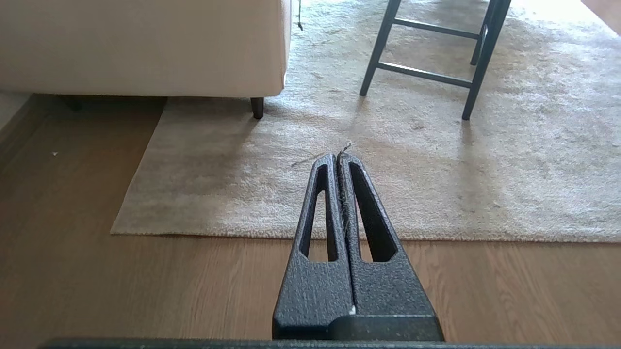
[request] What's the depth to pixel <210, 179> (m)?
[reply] 0.906 m
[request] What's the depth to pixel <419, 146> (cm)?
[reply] 100.0 cm
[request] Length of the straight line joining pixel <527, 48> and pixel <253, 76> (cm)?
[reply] 125.0 cm
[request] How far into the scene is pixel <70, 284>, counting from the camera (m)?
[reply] 0.730 m
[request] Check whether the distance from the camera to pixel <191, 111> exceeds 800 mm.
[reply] yep
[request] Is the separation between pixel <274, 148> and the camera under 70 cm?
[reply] nope
